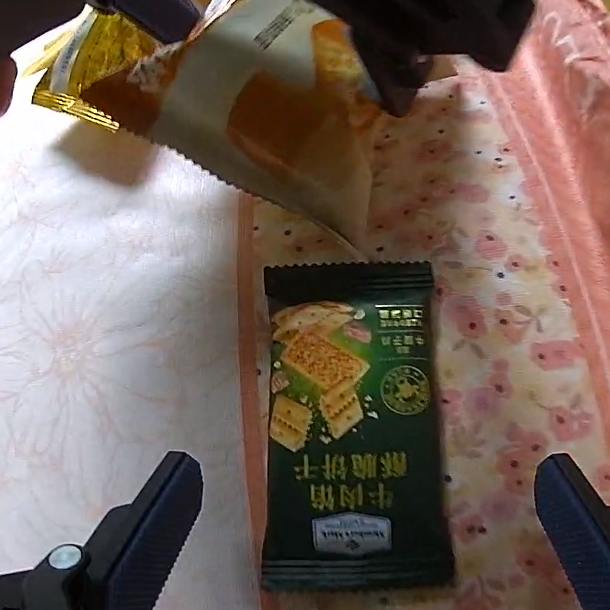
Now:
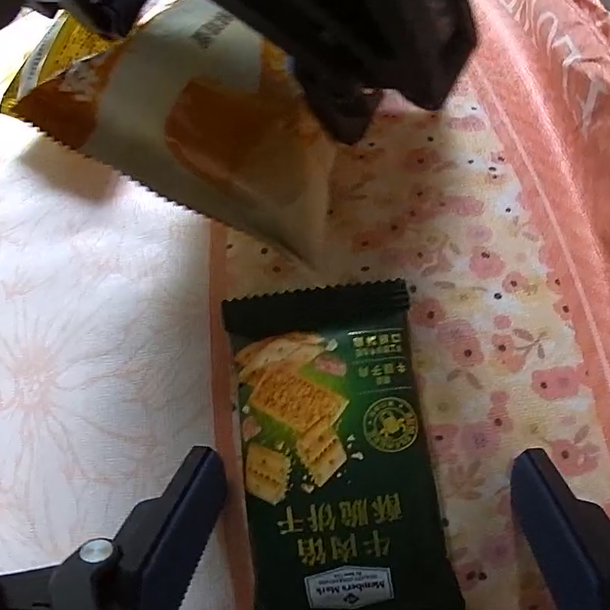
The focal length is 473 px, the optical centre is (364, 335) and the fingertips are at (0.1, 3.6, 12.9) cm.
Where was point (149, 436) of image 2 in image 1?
[180, 398]
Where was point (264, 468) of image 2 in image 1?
[288, 417]
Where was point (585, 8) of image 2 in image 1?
[588, 8]
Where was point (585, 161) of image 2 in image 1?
[585, 152]
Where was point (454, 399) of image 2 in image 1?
[459, 366]
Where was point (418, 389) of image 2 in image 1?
[432, 359]
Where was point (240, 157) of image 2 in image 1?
[296, 148]
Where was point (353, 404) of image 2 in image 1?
[374, 368]
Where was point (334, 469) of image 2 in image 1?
[351, 425]
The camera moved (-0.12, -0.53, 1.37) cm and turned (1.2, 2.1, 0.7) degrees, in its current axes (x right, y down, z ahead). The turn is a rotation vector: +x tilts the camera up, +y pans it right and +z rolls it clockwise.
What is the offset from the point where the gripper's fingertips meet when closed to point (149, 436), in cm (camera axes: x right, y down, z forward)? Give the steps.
In image 1: (180, 398)
Lens distortion: too large to triangulate
Estimated depth ≈ 12.3 cm
Right of the camera ≈ -6.1 cm
Down from the camera ≈ 2.9 cm
Offset = (right, down, depth) − fingertips = (-6.1, 2.9, 12.3) − (0.1, 3.6, 12.9) = (-6.2, -0.7, -0.6) cm
Between the fingers? no
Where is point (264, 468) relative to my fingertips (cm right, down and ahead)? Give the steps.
In image 1: (288, 417)
Lens distortion: too large to triangulate
Estimated depth ≈ 11.1 cm
Right of the camera ≈ -2.5 cm
Down from the camera ≈ 3.2 cm
Offset = (right, down, depth) − fingertips = (-2.5, 3.2, 11.1) − (0.1, 3.6, 12.9) = (-2.6, -0.4, -1.8) cm
Between the fingers? maybe
